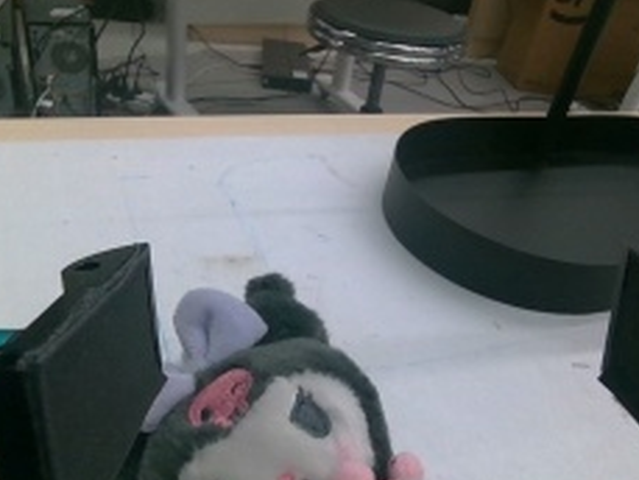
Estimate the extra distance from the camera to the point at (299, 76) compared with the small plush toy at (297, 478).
~205.7 cm
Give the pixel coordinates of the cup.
Cup not found
